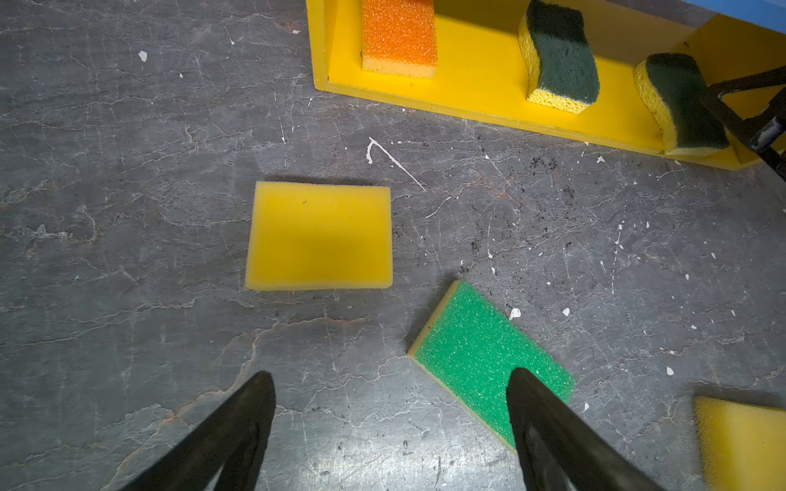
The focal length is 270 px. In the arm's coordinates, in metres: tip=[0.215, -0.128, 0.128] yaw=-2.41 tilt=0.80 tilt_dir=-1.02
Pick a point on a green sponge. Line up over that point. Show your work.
Green sponge: at (470, 346)
Spot straight below the gripper: (359, 358)
Error right in the image ≈ 0.080 m
Error up in the image ≈ 0.007 m
Image right, in the arm's axes = (cos(yaw), sin(yaw)) = (cos(-2.41), sin(-2.41)) = (-0.744, -0.668)
Image up, in the arm's axes = (-sin(yaw), cos(yaw)) = (0.668, -0.744)
Move = error right × image right + error up × image up = 0.080 × (-0.744, -0.668) + 0.007 × (0.668, -0.744) = (-0.055, -0.059) m
Goal = tip + move = (0.215, -0.128) + (-0.055, -0.059) = (0.160, -0.187) m
Distance to move = √((-0.055)² + (-0.059)²) = 0.081 m
Lined up before the move (within 0.02 m)? 0.081 ≥ 0.02, so no
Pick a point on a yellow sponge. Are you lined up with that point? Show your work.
Yellow sponge: at (320, 242)
Spot straight below the gripper: (359, 358)
Error right in the image ≈ -0.033 m
Error up in the image ≈ 0.074 m
Image right, in the arm's axes = (cos(yaw), sin(yaw)) = (cos(-2.41), sin(-2.41)) = (-0.744, -0.668)
Image up, in the arm's axes = (-sin(yaw), cos(yaw)) = (0.668, -0.744)
Move = error right × image right + error up × image up = -0.033 × (-0.744, -0.668) + 0.074 × (0.668, -0.744) = (0.074, -0.033) m
Goal = tip + move = (0.215, -0.128) + (0.074, -0.033) = (0.289, -0.161) m
Distance to move = √(0.074² + (-0.033)²) = 0.081 m
Lined up (within 0.02 m)? 0.081 ≥ 0.02, so no
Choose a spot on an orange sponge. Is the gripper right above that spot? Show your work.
Orange sponge: at (399, 33)
Spot straight below the gripper: (359, 358)
Error right in the image ≈ 0.024 m
Error up in the image ≈ 0.262 m
Image right, in the arm's axes = (cos(yaw), sin(yaw)) = (cos(-2.41), sin(-2.41)) = (-0.744, -0.668)
Image up, in the arm's axes = (-sin(yaw), cos(yaw)) = (0.668, -0.744)
Move = error right × image right + error up × image up = 0.024 × (-0.744, -0.668) + 0.262 × (0.668, -0.744) = (0.157, -0.211) m
Goal = tip + move = (0.215, -0.128) + (0.157, -0.211) = (0.372, -0.339) m
Distance to move = √(0.157² + (-0.211)²) = 0.263 m
Lined up (within 0.02 m)? 0.263 ≥ 0.02, so no
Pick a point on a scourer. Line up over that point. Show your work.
Scourer: at (667, 77)
Spot straight below the gripper: (359, 358)
Error right in the image ≈ 0.335 m
Error up in the image ≈ 0.272 m
Image right, in the arm's axes = (cos(yaw), sin(yaw)) = (cos(-2.41), sin(-2.41)) = (-0.744, -0.668)
Image up, in the arm's axes = (-sin(yaw), cos(yaw)) = (0.668, -0.744)
Move = error right × image right + error up × image up = 0.335 × (-0.744, -0.668) + 0.272 × (0.668, -0.744) = (-0.068, -0.426) m
Goal = tip + move = (0.215, -0.128) + (-0.068, -0.426) = (0.147, -0.554) m
Distance to move = √((-0.068)² + (-0.426)²) = 0.431 m
Lined up before the move (within 0.02 m)? 0.431 ≥ 0.02, so no
